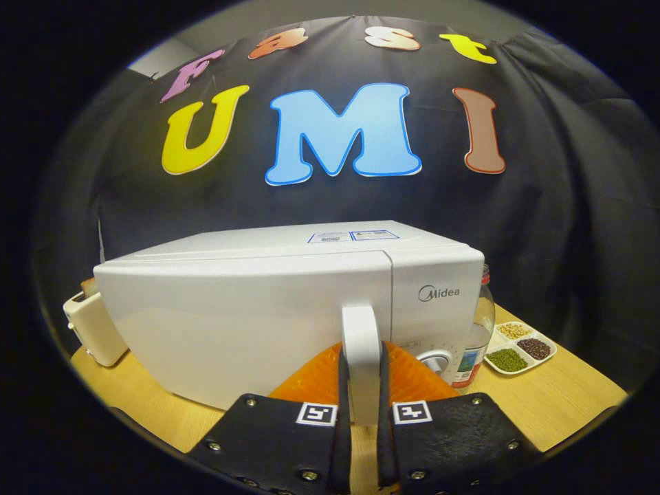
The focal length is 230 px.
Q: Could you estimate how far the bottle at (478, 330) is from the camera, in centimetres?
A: Roughly 17.3 cm.
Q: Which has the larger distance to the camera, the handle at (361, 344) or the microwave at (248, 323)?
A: That's the microwave.
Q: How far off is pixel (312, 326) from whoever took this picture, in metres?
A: It's about 0.135 m away.
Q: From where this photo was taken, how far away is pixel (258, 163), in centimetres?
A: It's about 47.7 cm away.
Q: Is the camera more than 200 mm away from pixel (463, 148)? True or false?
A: True
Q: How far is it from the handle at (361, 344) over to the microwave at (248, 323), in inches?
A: ~3.0 in
